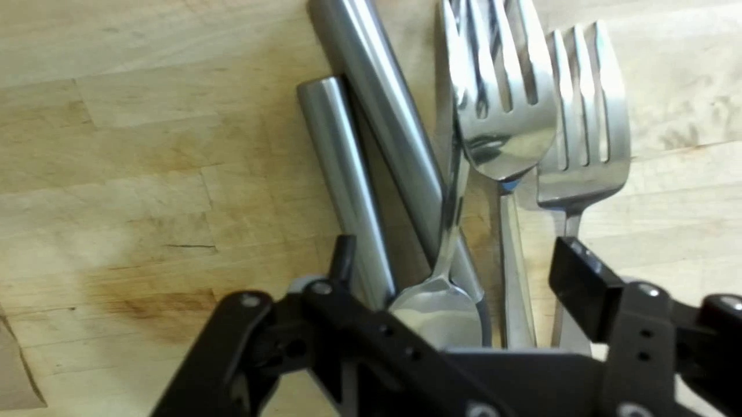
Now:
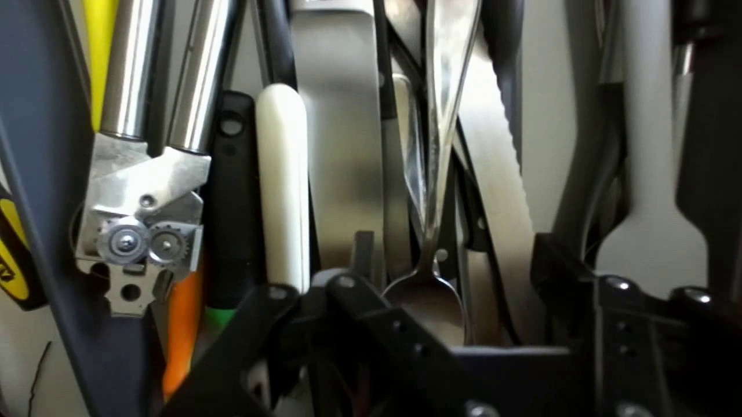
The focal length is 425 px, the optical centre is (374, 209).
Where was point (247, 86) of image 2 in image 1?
out of view
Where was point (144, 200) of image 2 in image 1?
out of view
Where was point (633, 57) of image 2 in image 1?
out of view
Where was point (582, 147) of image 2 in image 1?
out of view
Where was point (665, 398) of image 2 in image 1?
on the gripper
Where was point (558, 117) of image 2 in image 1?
out of view
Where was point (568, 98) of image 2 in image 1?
out of view
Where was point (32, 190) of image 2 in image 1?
out of view
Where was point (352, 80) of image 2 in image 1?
out of view
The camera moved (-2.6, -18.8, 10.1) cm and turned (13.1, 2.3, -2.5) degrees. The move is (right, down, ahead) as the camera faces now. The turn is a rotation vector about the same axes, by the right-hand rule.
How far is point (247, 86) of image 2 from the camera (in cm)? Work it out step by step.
Same point in image 1: out of view, so can't triangulate
Depth by eye: about 21.1 cm
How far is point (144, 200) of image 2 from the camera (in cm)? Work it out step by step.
Same point in image 1: out of view, so can't triangulate
Depth by eye: about 19.4 cm
